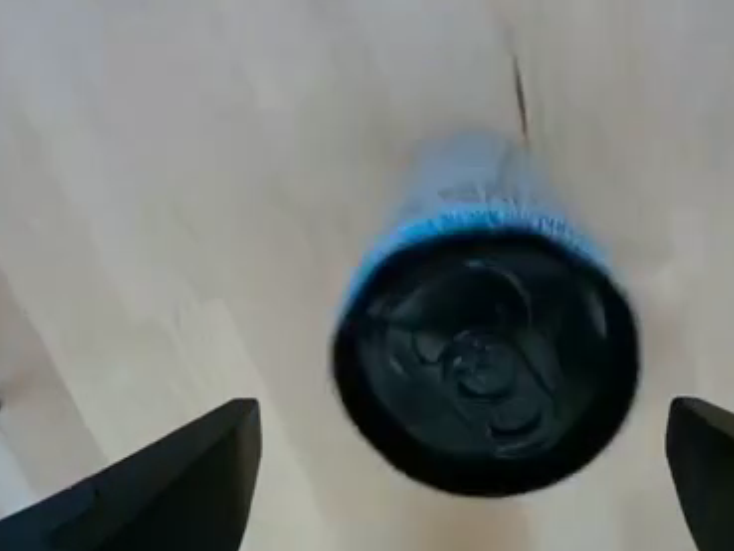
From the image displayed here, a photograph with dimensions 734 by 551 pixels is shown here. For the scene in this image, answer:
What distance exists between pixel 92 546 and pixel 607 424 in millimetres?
83

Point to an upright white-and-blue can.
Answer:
(484, 361)

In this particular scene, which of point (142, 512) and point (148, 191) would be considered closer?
point (142, 512)

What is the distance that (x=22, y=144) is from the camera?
0.27 m

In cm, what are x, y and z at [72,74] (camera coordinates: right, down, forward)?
(-11.4, -7.8, 25.9)

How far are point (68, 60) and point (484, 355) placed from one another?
0.22 metres

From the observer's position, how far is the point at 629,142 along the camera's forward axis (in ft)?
0.78

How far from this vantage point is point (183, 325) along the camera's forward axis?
0.28 m

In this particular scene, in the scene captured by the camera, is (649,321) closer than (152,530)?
No

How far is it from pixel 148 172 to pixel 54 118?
0.137 ft

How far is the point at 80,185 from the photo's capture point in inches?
10.71

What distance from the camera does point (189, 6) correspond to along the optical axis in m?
0.25

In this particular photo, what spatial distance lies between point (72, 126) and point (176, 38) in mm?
57

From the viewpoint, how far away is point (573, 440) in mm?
109

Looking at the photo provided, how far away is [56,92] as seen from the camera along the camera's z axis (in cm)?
26.2

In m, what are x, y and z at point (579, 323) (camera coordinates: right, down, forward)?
(0.035, 0.008, 0.105)

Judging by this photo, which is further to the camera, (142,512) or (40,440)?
(40,440)

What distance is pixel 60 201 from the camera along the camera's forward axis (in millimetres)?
275
